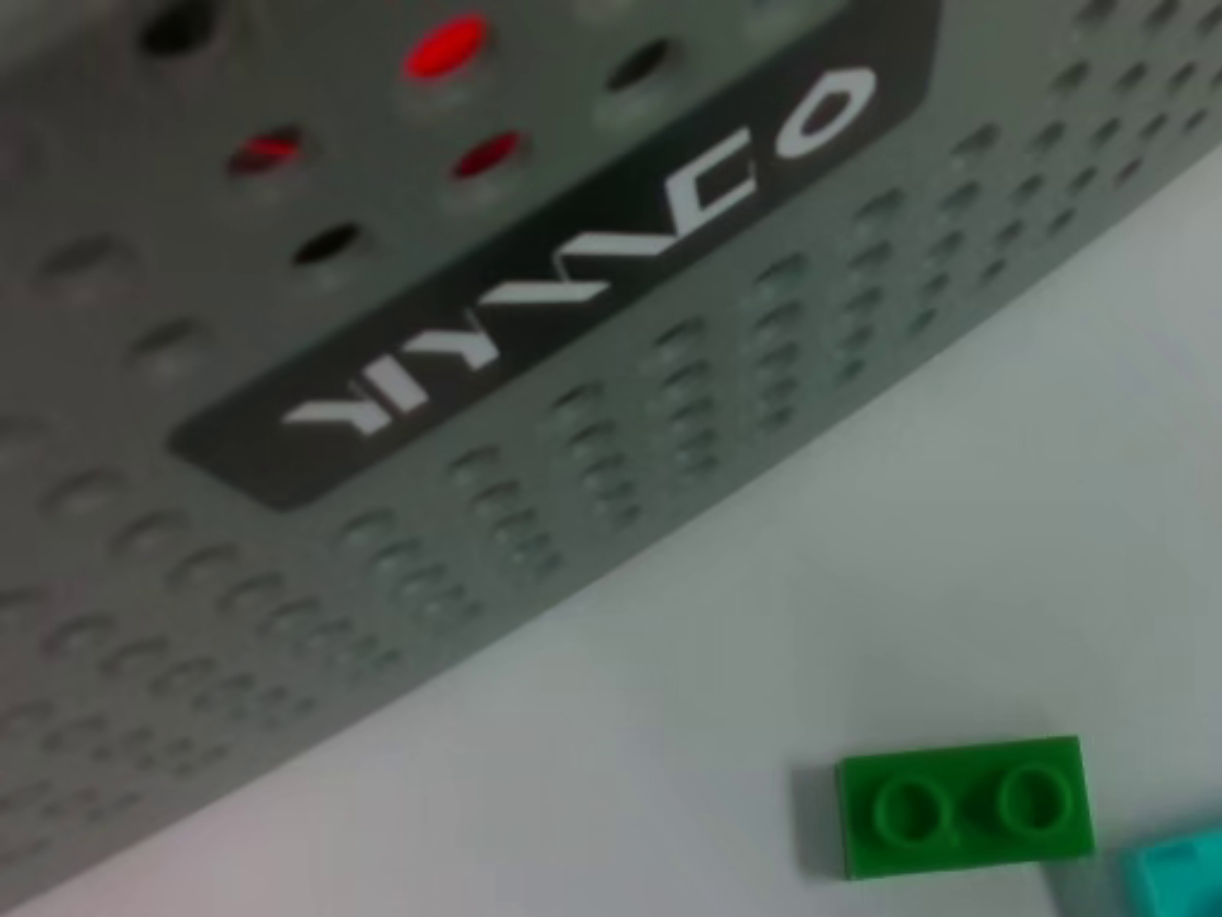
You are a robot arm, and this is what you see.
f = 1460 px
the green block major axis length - 0.03m
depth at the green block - 0.19m
